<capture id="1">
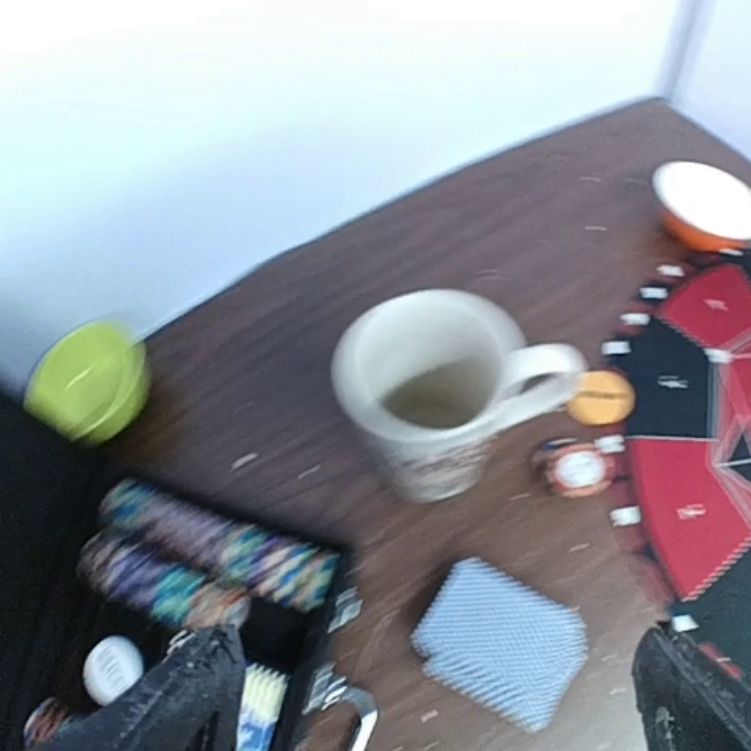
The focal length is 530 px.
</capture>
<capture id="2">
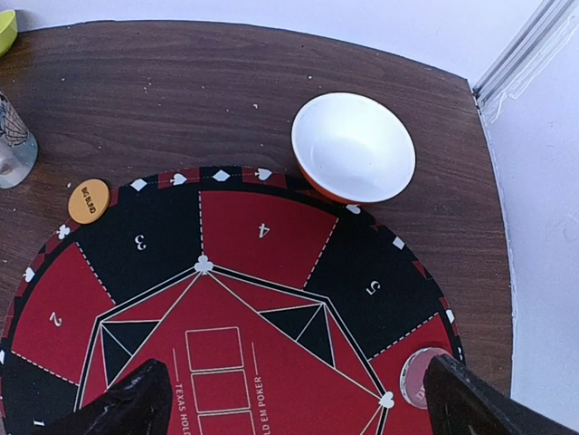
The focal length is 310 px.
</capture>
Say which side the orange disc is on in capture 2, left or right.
left

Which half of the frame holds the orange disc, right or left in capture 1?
right

